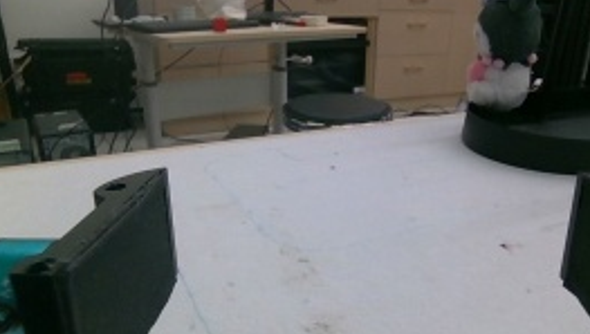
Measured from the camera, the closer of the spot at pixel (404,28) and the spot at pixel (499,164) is the spot at pixel (499,164).
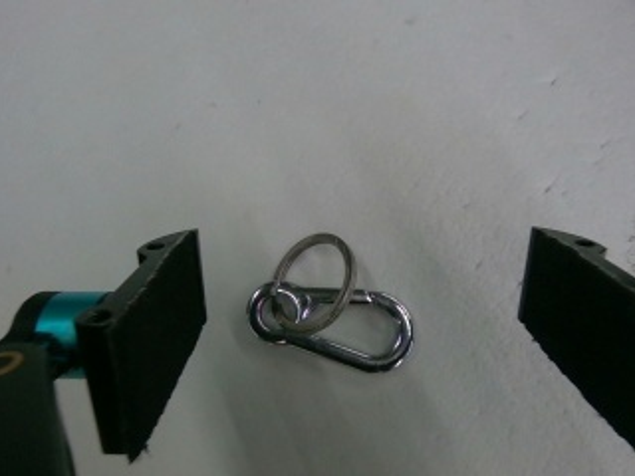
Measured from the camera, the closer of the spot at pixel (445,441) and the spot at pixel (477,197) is the spot at pixel (445,441).
